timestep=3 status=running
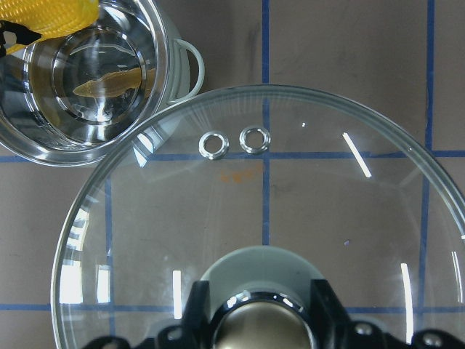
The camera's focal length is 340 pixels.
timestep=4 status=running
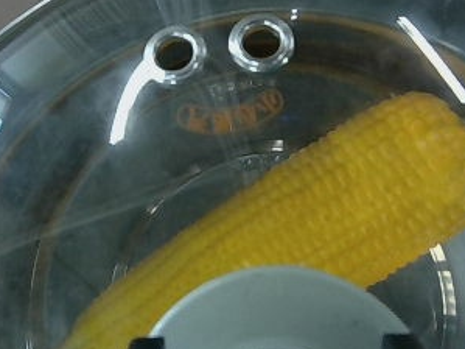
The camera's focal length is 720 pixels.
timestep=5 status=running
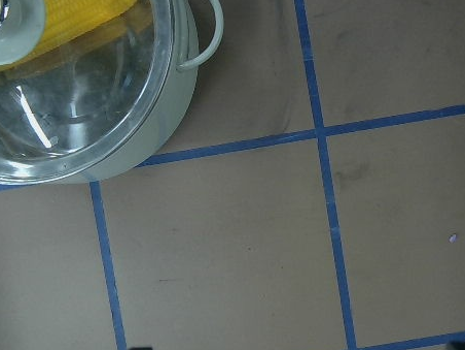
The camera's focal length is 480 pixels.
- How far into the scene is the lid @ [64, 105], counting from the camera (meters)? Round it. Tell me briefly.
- 0.46 m from the camera.
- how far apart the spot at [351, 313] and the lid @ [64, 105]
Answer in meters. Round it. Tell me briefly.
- Just about 0.36 m.
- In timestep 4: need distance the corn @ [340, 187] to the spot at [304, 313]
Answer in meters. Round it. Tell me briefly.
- ~0.08 m
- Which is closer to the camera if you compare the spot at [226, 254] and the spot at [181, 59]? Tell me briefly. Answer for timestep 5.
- Going with the spot at [181, 59].
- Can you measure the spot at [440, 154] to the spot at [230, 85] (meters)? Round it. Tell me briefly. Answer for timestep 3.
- They're about 0.33 m apart.
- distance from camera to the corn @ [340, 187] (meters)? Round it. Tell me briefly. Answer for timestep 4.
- It's about 0.23 m away.
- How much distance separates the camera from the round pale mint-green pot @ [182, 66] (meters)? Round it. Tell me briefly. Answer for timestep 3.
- About 0.40 m.
